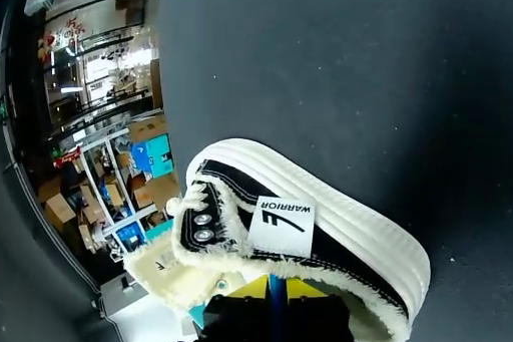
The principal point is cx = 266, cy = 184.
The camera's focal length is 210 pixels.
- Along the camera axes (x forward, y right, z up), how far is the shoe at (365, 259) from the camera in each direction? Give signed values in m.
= (0.089, 0.043, -0.030)
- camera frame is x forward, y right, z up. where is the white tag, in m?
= (0.106, 0.005, -0.015)
